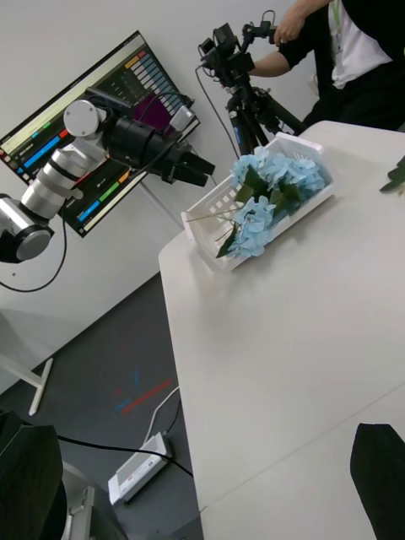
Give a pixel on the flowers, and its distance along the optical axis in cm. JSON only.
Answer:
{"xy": [274, 190], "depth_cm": 76.5}

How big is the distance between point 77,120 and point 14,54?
1.89 meters

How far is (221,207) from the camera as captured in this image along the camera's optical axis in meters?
0.99

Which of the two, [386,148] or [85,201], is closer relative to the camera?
[386,148]

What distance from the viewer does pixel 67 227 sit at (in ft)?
8.22

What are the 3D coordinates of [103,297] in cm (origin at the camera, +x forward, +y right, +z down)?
(289.3, -82.6, 22.9)

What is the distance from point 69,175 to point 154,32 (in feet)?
6.23

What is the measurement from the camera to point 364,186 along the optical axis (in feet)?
2.36

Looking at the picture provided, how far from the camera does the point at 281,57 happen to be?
4.613 feet

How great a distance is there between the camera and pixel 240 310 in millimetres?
713

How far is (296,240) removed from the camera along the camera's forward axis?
74.6cm

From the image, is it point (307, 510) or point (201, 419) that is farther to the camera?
point (201, 419)

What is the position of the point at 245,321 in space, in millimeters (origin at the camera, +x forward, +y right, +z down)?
(676, 97, 103)

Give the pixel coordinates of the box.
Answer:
(252, 198)

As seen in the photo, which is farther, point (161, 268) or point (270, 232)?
point (161, 268)

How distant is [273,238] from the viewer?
2.647 ft

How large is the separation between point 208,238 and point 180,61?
69.19 inches

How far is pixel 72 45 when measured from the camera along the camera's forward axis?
1.99m

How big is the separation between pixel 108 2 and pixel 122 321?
2165 millimetres
